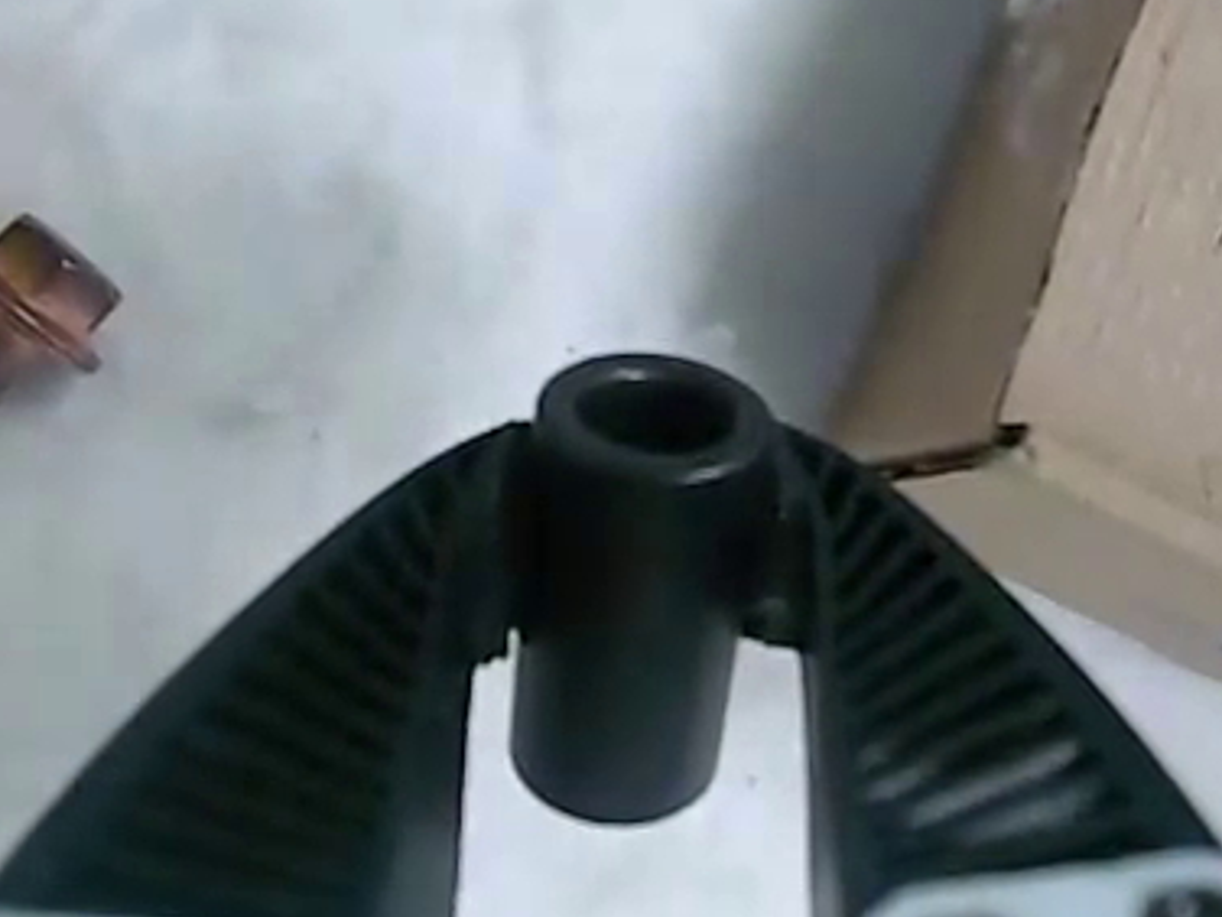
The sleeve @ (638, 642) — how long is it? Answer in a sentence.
The longest side of the sleeve @ (638, 642) is approximately 4.1 cm.
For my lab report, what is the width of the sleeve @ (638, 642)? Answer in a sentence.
The width of the sleeve @ (638, 642) is 1.9 cm.
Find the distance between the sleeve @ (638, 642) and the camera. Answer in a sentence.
The sleeve @ (638, 642) is at a depth of 11.9 cm.
